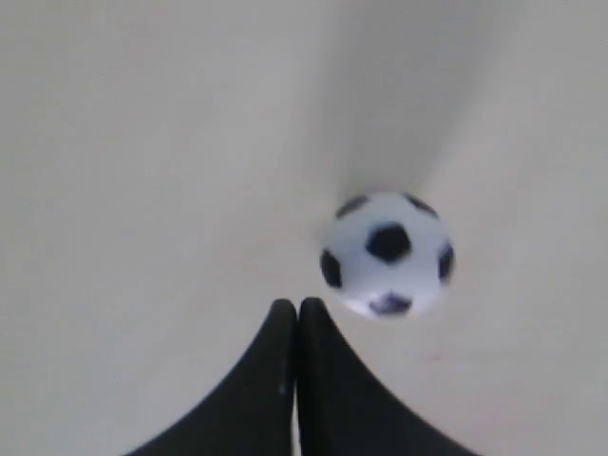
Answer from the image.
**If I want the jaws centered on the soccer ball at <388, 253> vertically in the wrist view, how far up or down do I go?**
1.6 centimetres up

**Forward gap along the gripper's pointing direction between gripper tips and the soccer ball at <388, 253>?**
~1.2 centimetres

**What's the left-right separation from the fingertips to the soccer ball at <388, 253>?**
2.4 centimetres to the right

